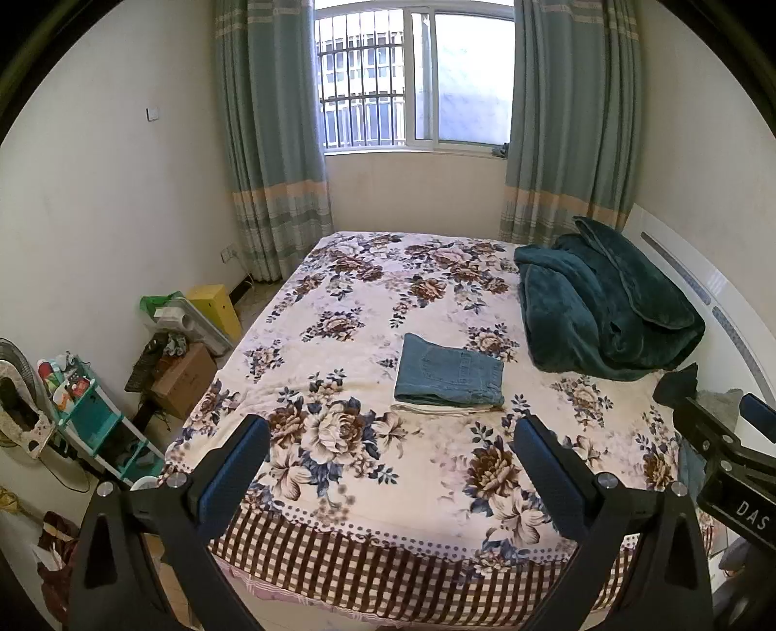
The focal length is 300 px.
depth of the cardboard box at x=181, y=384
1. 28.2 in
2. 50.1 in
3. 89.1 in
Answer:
2. 50.1 in
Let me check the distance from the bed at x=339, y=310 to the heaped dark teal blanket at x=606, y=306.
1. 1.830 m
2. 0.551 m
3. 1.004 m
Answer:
3. 1.004 m
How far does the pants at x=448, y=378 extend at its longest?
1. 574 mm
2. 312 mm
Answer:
2. 312 mm
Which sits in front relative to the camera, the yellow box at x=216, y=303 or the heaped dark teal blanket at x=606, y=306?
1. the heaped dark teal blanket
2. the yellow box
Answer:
1. the heaped dark teal blanket
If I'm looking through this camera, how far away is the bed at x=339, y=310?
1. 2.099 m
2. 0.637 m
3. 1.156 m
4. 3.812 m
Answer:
3. 1.156 m
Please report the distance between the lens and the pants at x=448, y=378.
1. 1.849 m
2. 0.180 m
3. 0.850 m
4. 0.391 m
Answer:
3. 0.850 m
